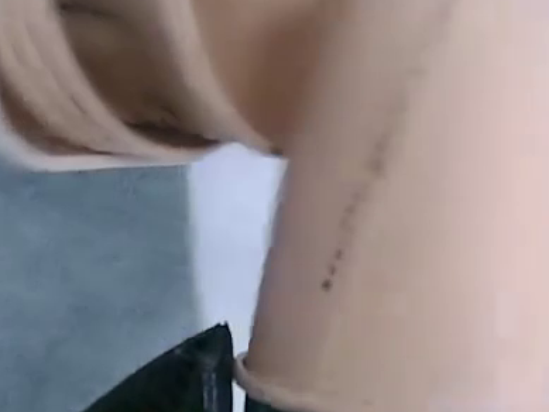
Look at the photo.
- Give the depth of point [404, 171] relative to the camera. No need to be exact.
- 9 cm.
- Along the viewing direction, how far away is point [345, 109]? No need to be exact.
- 10 cm.
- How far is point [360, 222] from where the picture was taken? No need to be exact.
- 10 cm.
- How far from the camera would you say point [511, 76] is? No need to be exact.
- 9 cm.
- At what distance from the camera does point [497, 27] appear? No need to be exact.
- 9 cm.
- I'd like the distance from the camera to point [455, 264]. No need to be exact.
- 9 cm.
